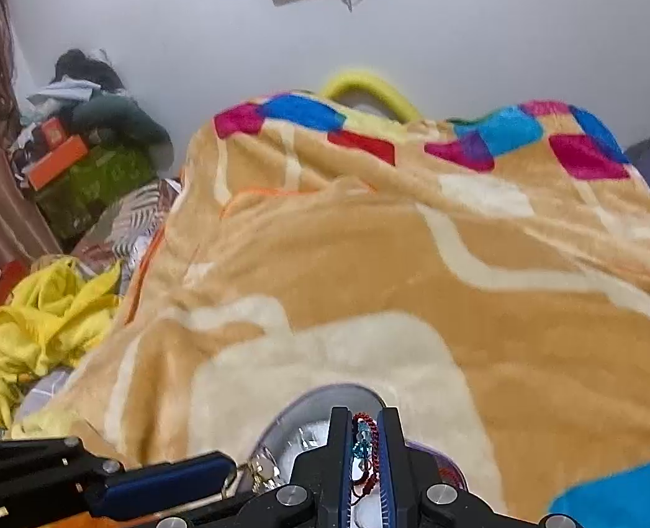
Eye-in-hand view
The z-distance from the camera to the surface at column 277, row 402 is 214 millimeters.
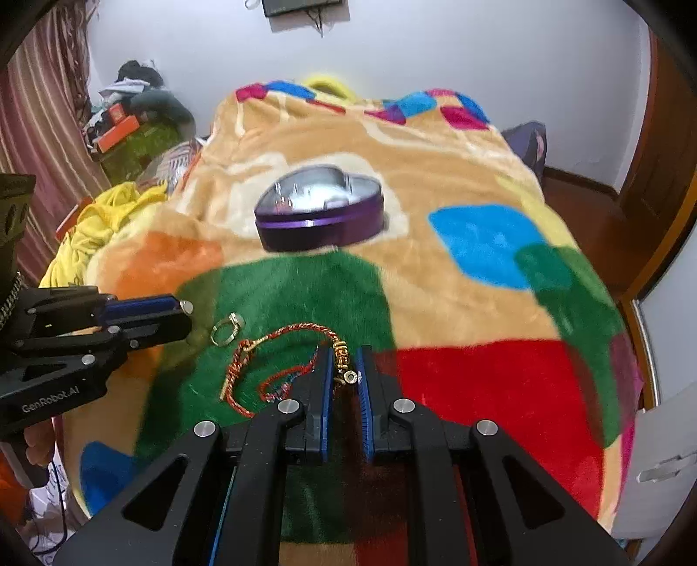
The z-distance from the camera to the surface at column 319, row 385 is 89 millimeters.
